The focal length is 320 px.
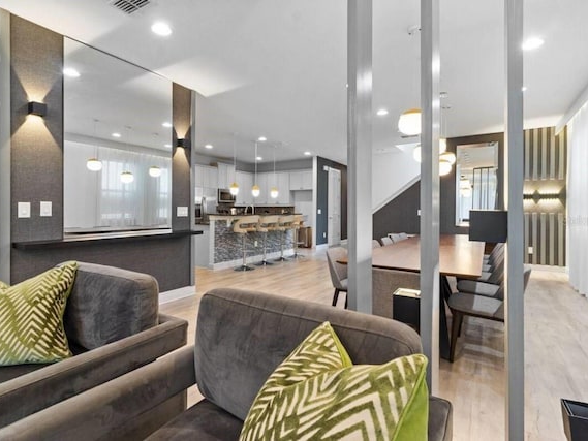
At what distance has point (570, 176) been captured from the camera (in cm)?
547

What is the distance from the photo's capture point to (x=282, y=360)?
39.4 inches

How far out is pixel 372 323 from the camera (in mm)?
965

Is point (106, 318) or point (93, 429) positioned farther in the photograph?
point (106, 318)

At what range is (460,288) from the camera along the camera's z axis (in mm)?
2970

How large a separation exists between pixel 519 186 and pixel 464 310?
5.50 feet

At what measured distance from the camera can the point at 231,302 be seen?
1.21 meters

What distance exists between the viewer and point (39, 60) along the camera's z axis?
2793mm

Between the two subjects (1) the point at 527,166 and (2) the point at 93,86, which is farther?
(1) the point at 527,166

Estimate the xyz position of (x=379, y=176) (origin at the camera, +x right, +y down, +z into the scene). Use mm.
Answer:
(2784, -1449, 10410)

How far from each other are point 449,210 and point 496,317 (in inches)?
217

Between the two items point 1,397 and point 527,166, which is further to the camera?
point 527,166

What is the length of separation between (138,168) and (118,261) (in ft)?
4.10

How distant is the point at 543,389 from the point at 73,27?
4.71m

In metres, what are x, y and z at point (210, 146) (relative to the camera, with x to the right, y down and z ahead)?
(-2.19, -1.94, 8.15)

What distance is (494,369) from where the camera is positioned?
94.2 inches

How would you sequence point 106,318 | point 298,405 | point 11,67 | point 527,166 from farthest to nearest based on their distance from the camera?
1. point 527,166
2. point 11,67
3. point 106,318
4. point 298,405

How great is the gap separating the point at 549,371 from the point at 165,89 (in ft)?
15.7

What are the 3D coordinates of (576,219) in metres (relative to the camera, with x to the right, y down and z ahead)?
(4.47, -0.02, 5.17)

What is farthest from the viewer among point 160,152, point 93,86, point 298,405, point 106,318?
point 160,152

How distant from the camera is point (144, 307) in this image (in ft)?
4.67

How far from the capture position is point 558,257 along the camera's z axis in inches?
244

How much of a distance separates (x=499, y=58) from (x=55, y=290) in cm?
444
